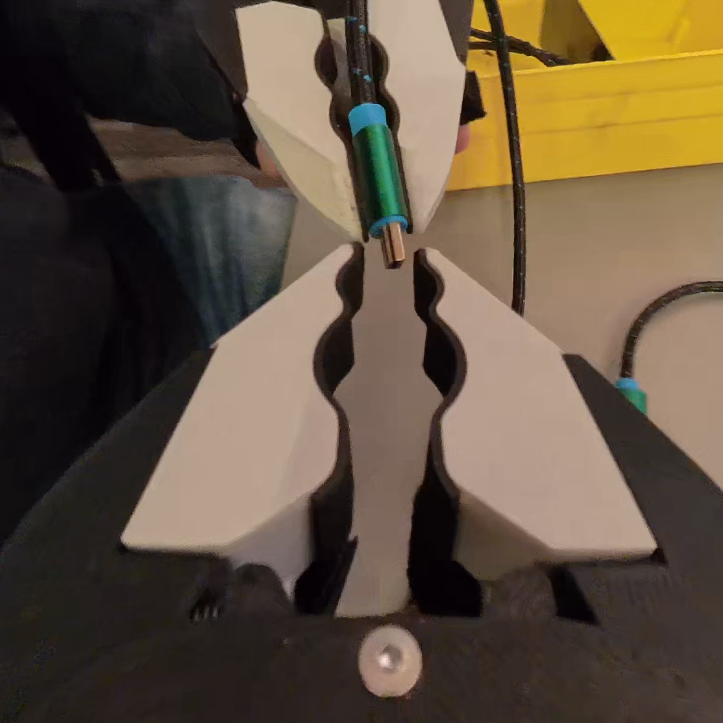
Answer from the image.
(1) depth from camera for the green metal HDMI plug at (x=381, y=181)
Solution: 12.8 centimeters
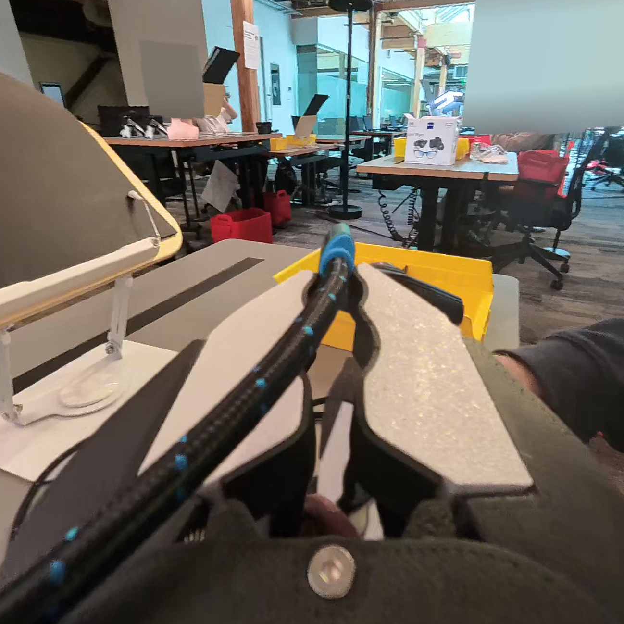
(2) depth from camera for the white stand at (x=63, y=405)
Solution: 47.6 centimeters
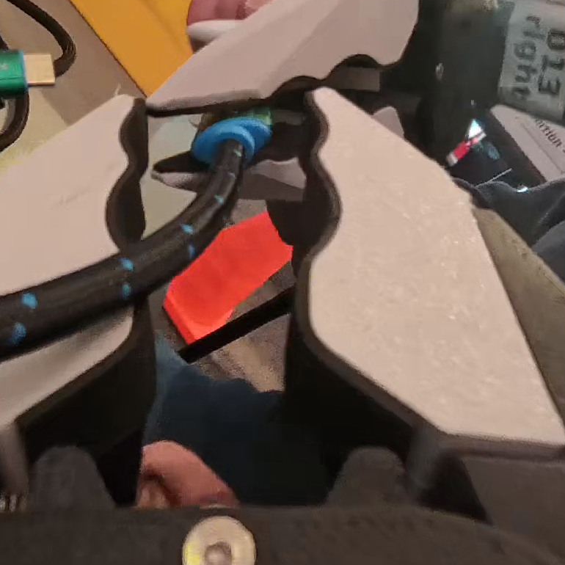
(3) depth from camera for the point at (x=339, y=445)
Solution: 8.0 centimeters
